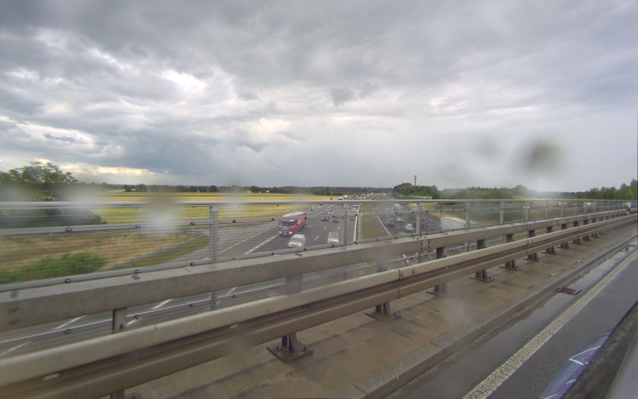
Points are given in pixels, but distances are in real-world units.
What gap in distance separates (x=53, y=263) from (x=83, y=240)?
2937 centimetres

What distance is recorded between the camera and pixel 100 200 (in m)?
2.80

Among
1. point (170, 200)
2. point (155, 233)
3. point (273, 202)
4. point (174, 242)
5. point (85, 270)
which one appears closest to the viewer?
point (170, 200)

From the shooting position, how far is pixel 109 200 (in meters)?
2.84

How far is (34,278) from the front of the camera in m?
29.5

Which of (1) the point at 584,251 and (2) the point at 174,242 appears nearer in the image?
(1) the point at 584,251

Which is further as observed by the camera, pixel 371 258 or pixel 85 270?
pixel 371 258

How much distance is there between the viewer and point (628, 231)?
13170 millimetres

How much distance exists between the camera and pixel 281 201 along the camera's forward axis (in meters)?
4.03

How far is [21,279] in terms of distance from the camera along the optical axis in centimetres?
2655

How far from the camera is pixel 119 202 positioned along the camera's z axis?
2.92 m

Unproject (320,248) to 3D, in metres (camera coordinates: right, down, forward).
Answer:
(0.84, 7.90, 50.90)

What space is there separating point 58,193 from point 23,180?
930cm

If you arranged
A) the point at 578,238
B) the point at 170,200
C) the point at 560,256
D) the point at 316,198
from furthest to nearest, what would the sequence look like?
the point at 578,238 > the point at 560,256 > the point at 316,198 > the point at 170,200

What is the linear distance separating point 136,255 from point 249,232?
4639 cm

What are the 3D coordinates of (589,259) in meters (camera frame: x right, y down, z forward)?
(6.03, 1.35, 7.22)

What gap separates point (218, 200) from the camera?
3496 millimetres

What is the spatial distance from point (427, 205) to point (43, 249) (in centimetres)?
6082

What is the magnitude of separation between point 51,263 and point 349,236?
37.2 metres

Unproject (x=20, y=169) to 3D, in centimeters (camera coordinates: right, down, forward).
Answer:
(-5544, -480, 6221)

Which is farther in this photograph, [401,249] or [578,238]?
[401,249]

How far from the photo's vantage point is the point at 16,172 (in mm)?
64989

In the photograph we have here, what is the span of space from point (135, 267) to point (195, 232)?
25.8m
